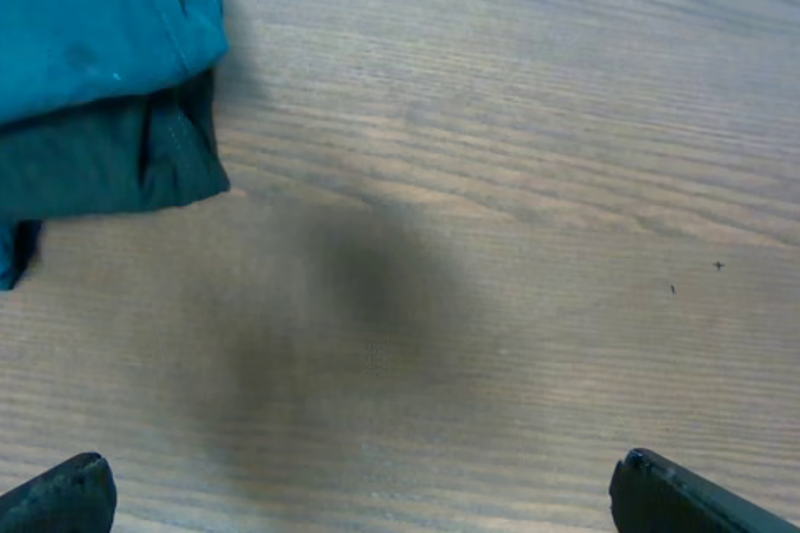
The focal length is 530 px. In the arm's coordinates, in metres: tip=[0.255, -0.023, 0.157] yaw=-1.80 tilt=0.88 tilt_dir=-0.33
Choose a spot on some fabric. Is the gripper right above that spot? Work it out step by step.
Fabric: at (4, 59)
Where the gripper would land: (318, 509)
Error right in the image ≈ -0.133 m
Error up in the image ≈ 0.158 m
Image right, in the arm's axes = (cos(yaw), sin(yaw)) = (cos(-1.80), sin(-1.80)) = (-0.227, -0.974)
Image up, in the arm's axes = (-sin(yaw), cos(yaw)) = (0.974, -0.227)
Move = error right · image right + error up · image up = -0.133 · (-0.227, -0.974) + 0.158 · (0.974, -0.227) = (0.184, 0.094) m
New position = tip + move = (0.255, -0.023) + (0.184, 0.094) = (0.439, 0.071) m
Distance to move = √(0.184² + 0.094²) = 0.207 m
Lined up (within 0.02 m)? 0.207 ≥ 0.02, so no
